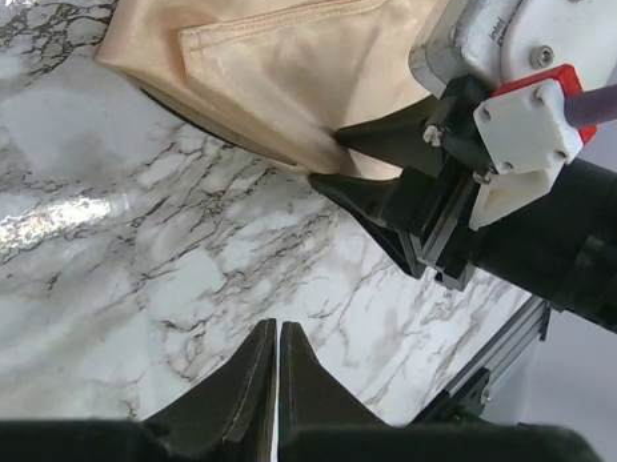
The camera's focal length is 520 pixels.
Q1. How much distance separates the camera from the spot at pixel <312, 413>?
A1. About 0.079 m

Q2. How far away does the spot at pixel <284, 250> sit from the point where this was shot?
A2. About 0.298 m

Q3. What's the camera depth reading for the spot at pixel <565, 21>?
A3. About 0.152 m

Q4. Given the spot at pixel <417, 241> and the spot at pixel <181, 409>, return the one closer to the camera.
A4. The spot at pixel <181, 409>

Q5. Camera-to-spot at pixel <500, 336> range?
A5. About 0.653 m

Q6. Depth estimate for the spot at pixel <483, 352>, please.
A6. About 0.619 m

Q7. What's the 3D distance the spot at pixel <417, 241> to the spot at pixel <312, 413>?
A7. About 0.133 m

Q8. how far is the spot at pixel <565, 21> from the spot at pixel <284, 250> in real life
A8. About 0.184 m

